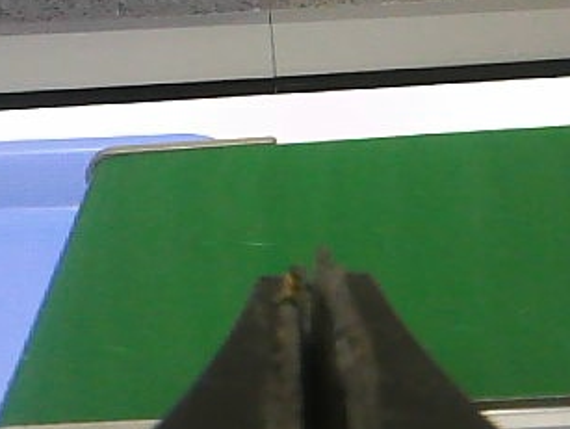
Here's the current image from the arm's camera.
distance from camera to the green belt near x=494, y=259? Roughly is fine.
30 cm
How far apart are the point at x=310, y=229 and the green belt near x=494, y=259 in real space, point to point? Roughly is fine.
7 cm
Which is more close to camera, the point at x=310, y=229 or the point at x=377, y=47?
the point at x=310, y=229
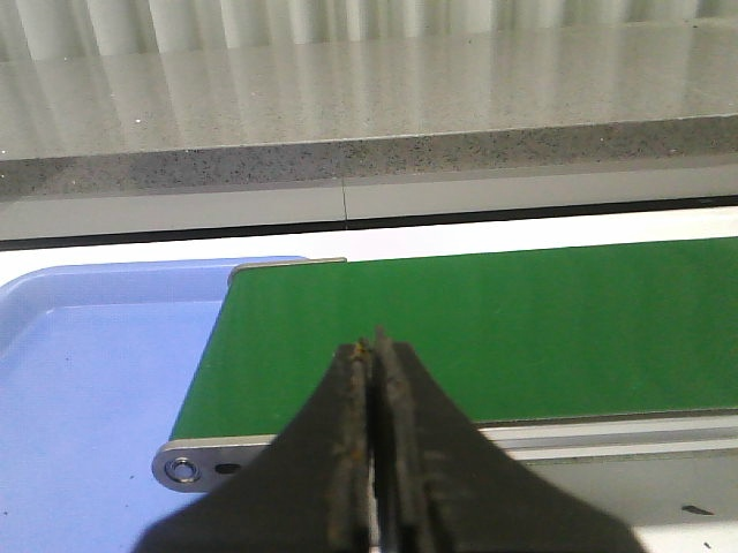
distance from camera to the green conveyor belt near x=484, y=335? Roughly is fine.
30 cm
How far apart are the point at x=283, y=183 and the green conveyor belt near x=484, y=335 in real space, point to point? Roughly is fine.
31 cm
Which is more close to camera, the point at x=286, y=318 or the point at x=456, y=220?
the point at x=286, y=318
